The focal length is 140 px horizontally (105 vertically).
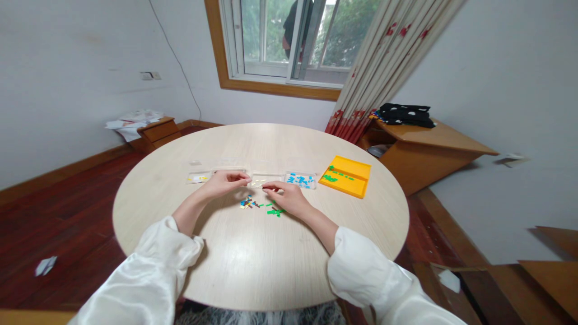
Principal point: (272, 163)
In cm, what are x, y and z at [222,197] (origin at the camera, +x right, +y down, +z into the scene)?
(-12.6, 11.5, 36.7)

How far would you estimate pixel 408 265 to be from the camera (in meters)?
0.878

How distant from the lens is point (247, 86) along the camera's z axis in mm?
1609

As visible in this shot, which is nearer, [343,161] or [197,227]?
[197,227]

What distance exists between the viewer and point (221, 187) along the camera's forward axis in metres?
0.289

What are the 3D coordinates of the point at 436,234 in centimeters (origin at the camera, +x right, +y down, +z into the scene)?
(118.6, 67.9, 104.3)

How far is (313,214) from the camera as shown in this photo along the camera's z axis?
27.9cm

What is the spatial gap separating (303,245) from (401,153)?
1.177 metres

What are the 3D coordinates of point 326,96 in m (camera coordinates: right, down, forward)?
(0.585, -0.970, 1.561)

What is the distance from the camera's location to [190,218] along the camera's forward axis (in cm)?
25.7

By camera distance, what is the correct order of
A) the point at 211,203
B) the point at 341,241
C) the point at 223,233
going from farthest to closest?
the point at 211,203, the point at 223,233, the point at 341,241

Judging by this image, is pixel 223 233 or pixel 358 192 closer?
pixel 223 233

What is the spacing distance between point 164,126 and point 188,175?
1.515 metres

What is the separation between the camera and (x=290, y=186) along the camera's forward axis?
0.299 m

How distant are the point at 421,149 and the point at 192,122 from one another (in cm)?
285.4

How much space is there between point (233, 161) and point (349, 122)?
5.195 feet

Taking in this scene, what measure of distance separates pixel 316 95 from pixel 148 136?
1.785 meters

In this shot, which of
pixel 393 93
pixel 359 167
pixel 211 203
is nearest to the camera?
pixel 211 203

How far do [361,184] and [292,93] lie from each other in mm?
1558

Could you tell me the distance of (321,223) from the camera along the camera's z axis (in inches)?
10.71

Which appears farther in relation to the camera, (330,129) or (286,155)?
(330,129)

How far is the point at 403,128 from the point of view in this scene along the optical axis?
1.192 meters

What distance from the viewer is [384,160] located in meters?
1.125
